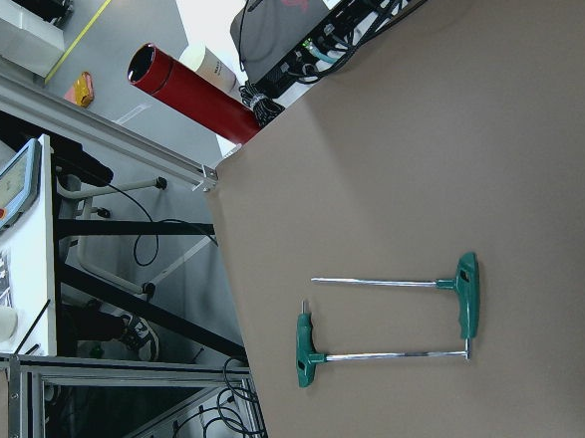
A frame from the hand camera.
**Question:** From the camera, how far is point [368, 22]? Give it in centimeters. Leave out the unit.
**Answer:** 72.3

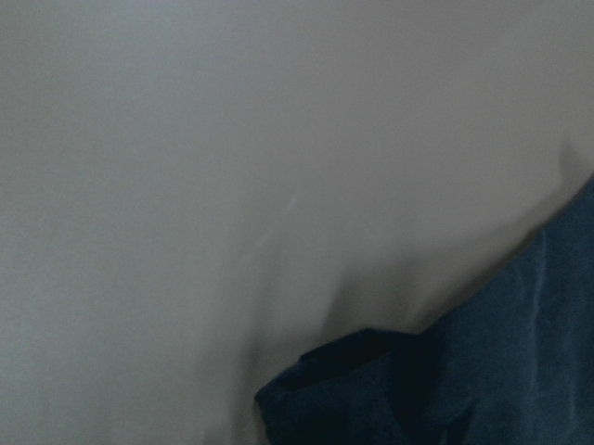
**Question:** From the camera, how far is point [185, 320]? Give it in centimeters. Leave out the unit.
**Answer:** 19.9

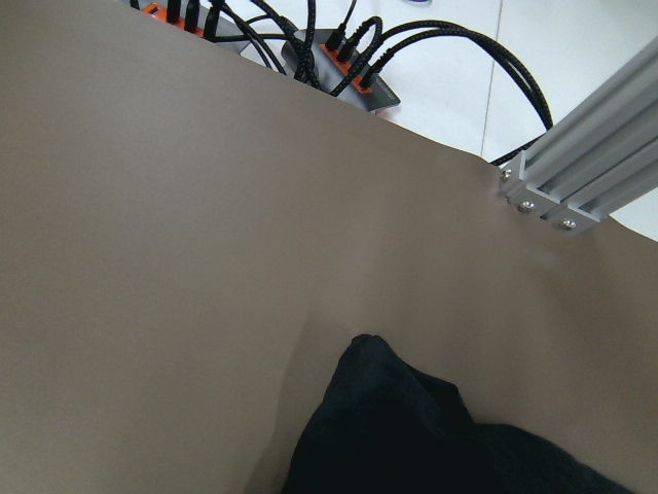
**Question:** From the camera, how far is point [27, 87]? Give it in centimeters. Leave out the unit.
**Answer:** 26.7

